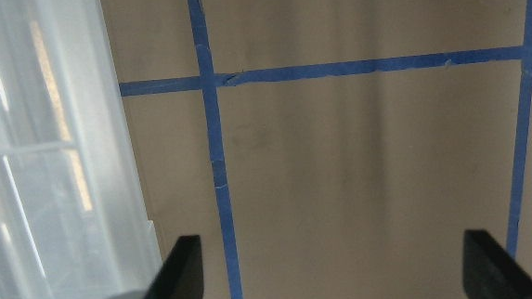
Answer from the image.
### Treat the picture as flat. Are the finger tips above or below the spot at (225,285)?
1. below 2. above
2.

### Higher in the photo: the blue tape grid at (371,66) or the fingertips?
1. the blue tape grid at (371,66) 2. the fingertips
1.

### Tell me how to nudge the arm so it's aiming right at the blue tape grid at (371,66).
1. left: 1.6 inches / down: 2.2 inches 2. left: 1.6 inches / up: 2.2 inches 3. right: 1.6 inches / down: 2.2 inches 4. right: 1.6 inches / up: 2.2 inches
4.

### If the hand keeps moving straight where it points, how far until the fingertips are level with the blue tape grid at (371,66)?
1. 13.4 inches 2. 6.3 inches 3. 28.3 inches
2.

